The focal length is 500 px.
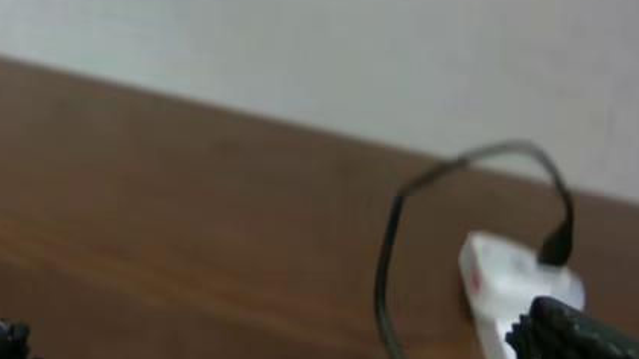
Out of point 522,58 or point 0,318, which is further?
point 522,58

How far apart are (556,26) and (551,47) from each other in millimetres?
22

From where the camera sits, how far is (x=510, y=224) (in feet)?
1.70

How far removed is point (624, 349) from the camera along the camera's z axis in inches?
2.92

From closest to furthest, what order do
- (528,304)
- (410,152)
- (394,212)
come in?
1. (528,304)
2. (394,212)
3. (410,152)

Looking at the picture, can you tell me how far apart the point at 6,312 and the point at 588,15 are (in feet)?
1.95

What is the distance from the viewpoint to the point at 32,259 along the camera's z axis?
1.049 ft

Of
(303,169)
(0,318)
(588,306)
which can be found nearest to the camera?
(0,318)

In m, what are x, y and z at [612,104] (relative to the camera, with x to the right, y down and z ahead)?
(0.323, -0.084, 0.589)

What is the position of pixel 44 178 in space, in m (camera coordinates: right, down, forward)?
(-0.237, -0.001, 0.401)

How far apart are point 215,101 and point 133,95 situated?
10.3 centimetres

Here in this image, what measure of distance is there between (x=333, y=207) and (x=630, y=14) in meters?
0.37

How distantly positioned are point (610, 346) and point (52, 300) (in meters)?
0.31

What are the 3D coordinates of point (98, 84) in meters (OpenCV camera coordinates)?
(-0.279, -0.120, 0.591)

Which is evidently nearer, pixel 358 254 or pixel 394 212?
pixel 358 254

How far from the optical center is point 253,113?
0.61 meters

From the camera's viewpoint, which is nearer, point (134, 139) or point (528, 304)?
point (528, 304)

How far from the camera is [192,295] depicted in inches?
12.94

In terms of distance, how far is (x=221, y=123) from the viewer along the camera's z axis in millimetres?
568

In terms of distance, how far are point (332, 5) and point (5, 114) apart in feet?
1.23

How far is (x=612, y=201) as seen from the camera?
619 millimetres

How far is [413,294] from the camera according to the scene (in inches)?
15.23

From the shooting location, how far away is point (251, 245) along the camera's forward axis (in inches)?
15.40
